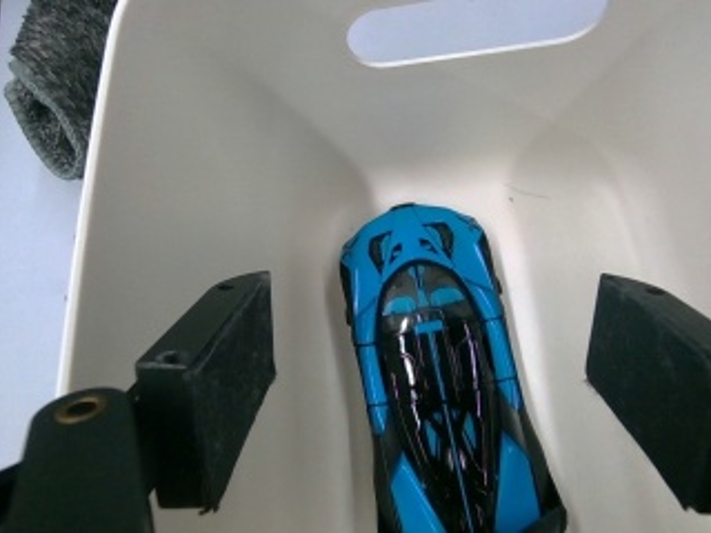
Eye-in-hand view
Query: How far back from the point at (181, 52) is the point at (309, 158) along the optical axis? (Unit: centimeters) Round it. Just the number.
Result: 8
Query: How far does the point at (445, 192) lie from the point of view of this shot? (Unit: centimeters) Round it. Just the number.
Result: 25
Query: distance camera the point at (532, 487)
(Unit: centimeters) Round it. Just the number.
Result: 17
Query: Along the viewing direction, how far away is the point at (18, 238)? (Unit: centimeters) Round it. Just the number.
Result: 28
